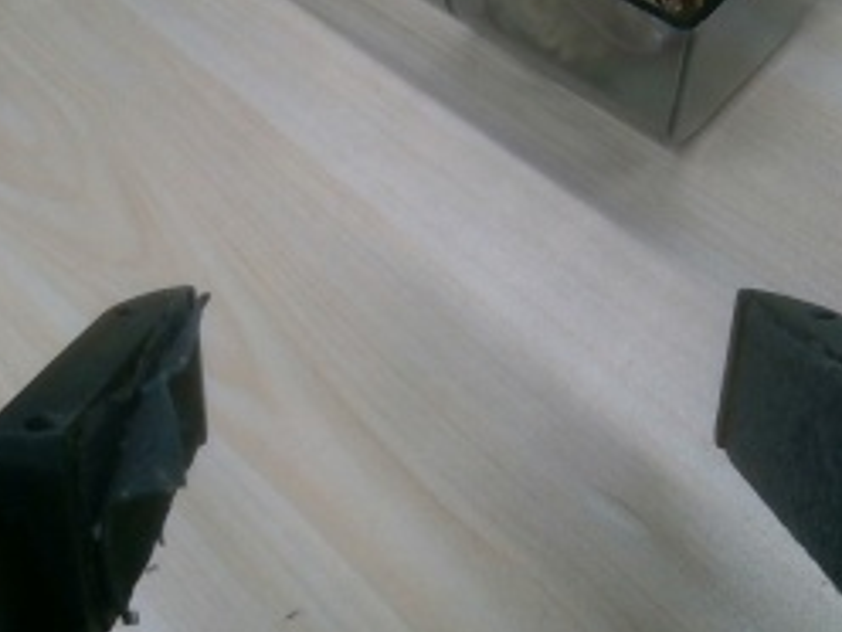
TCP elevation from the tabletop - 1.6 inches.
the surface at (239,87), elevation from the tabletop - 0.0 inches.
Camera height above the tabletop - 5.7 inches.
